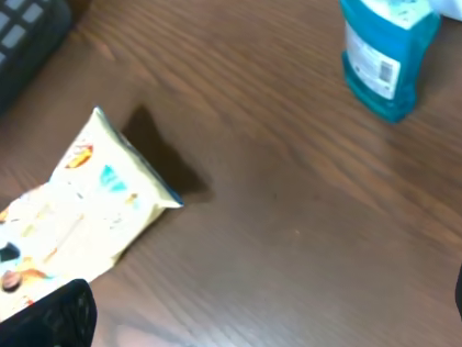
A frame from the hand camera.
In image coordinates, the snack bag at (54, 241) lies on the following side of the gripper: left.
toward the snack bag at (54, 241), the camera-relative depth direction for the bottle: farther
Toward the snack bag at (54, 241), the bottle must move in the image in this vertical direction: down.
